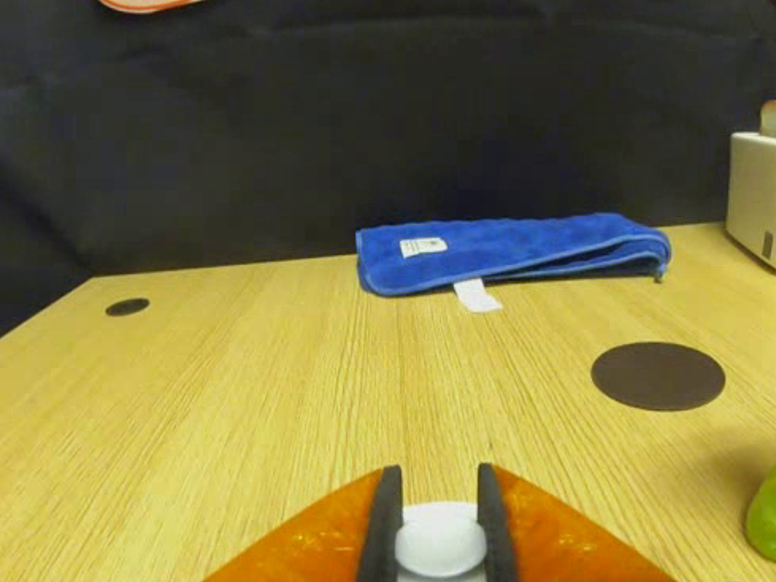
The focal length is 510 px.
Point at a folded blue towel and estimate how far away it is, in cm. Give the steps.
Location: (511, 251)
Edge pixels: (357, 269), (671, 257)
Size in the image = √((671 − 357)² + (269 − 257)²) = 314 px
Actual size ≈ 35.1 cm
Depth = focal length × actual size ÷ size in the image = 510 × 35.1 ÷ 314 = 57.0 cm
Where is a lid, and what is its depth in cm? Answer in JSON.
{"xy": [440, 544], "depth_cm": 10.5}
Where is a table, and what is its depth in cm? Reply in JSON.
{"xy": [210, 413], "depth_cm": 31.9}
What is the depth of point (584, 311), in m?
0.457
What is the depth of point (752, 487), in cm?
20.1
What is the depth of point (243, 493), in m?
0.236
